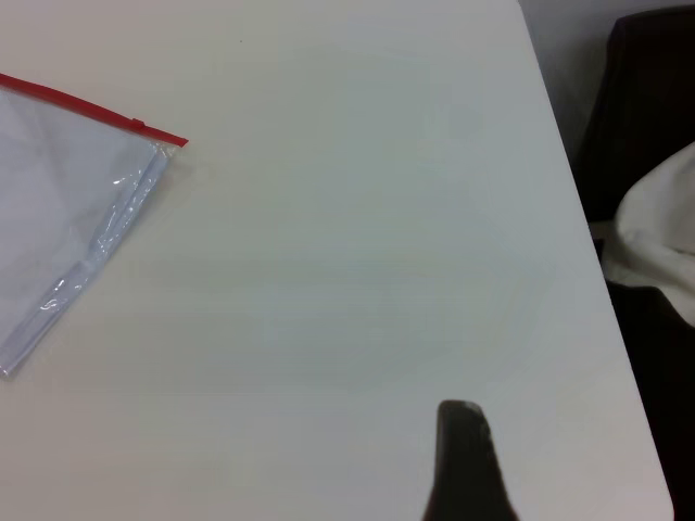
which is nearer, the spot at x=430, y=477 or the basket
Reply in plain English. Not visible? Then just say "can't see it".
can't see it
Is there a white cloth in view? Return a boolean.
True
